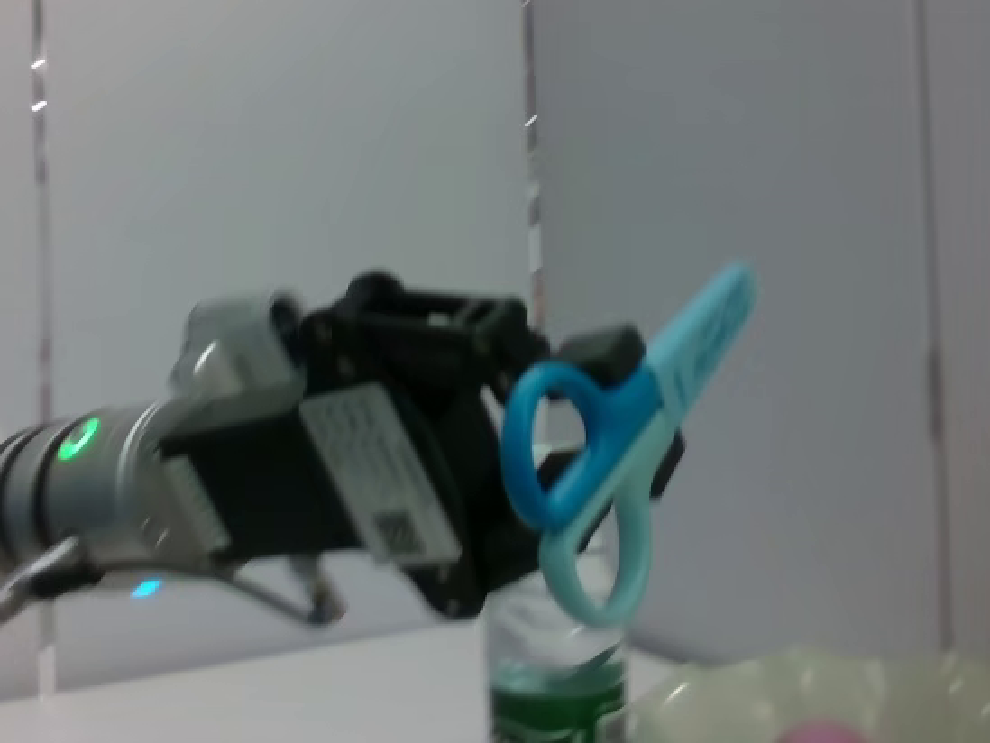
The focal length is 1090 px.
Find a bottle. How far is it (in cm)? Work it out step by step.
Position in the image: (556, 669)
Edge pixels: (487, 657), (624, 657)
Apparent span = 624 - 487 = 137 px
Actual span ≈ 5.6 cm
Depth = focal length × actual span / apparent span = 1090 × 5.6 / 137 = 44.6 cm
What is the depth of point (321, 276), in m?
0.869
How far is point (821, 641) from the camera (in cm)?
66.3
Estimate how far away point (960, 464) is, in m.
0.574
